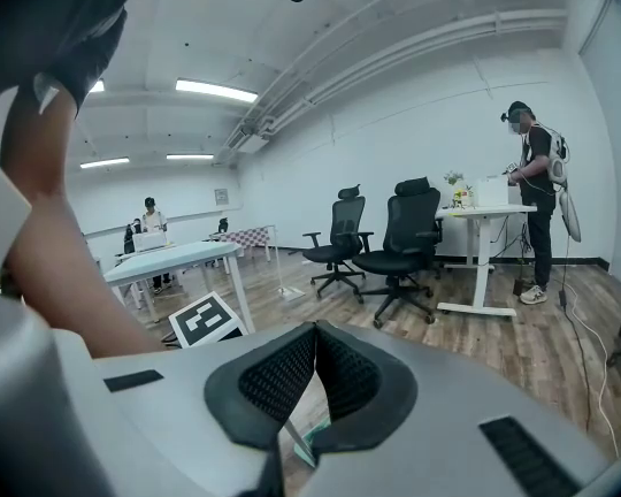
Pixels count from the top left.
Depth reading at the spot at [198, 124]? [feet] 10.1
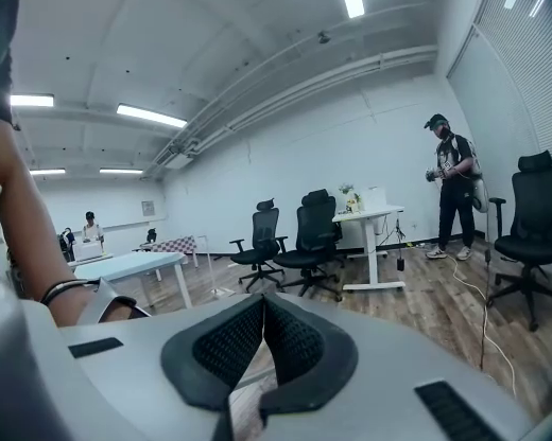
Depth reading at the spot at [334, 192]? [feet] 8.2
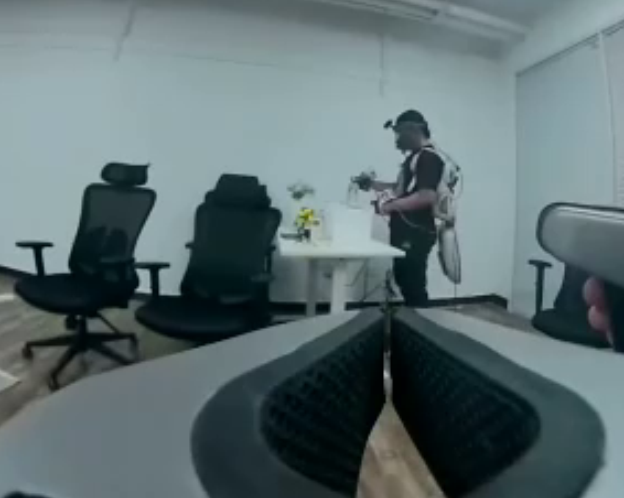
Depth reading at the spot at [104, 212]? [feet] 6.4
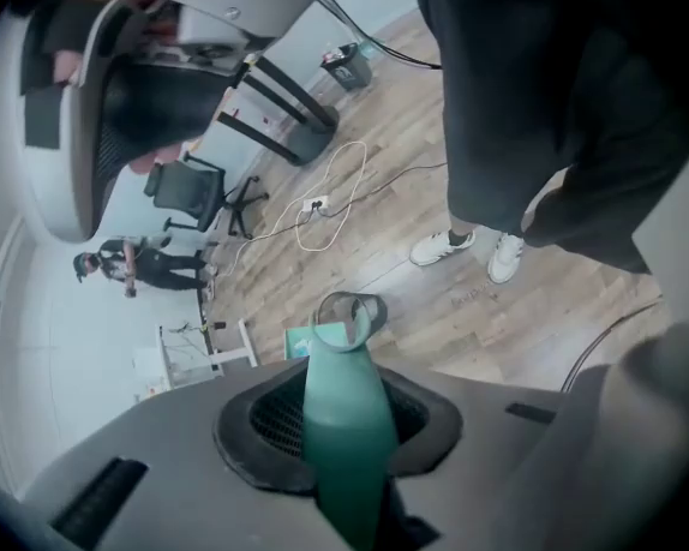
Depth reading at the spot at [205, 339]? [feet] 6.6
